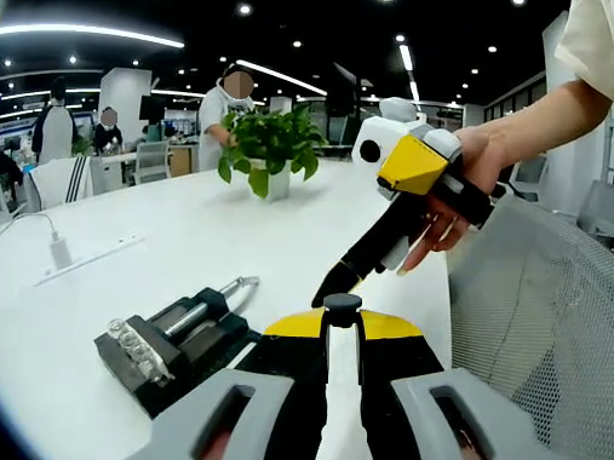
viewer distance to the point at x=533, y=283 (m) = 0.186
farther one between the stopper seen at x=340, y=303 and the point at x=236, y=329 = point at x=236, y=329
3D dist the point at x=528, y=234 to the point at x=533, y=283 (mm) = 71
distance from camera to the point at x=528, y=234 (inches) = 8.8
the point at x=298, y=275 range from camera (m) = 0.383
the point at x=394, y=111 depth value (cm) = 21.6
